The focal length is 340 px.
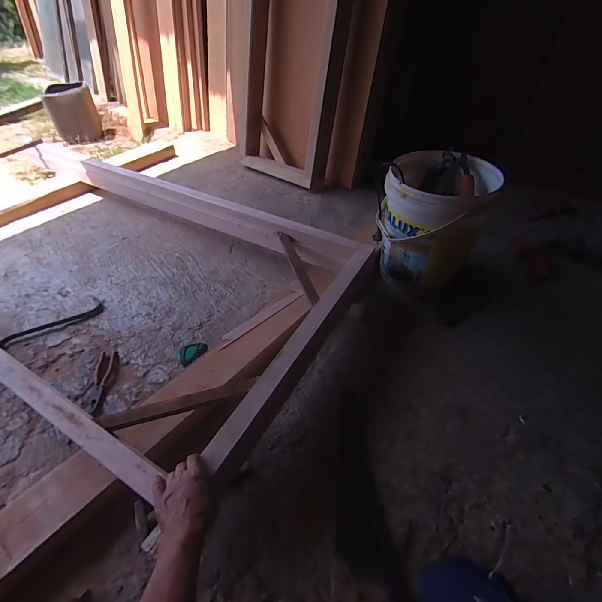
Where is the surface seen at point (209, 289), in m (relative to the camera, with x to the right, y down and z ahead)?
(-0.311, -0.039, 1.159)

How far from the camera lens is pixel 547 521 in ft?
2.185

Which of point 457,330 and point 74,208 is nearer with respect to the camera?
point 457,330

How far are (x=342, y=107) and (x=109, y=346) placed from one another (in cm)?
128.4

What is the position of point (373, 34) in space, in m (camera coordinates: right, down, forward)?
(0.271, -0.995, 1.264)

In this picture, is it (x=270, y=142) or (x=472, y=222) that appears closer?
(x=472, y=222)

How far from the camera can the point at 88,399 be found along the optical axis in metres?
0.870

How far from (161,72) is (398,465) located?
261.9 cm

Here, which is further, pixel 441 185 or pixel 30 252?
pixel 30 252

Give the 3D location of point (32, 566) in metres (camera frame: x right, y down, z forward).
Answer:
(-0.514, 0.508, 0.649)

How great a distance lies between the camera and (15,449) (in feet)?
2.614

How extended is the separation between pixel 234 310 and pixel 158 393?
1.149 ft

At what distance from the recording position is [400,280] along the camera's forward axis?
3.566 ft

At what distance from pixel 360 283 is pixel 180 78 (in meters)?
1.908

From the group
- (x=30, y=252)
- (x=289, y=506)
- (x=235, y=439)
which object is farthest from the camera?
(x=30, y=252)

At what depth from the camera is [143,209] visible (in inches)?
60.33

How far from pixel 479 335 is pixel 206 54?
2.173 meters

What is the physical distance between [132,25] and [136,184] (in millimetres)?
1412

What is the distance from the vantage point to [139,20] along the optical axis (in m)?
2.097

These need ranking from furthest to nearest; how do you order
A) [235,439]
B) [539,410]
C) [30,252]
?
[30,252] > [539,410] > [235,439]

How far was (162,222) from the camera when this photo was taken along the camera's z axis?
1.446 meters

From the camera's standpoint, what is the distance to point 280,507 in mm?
707

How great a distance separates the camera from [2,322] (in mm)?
1069
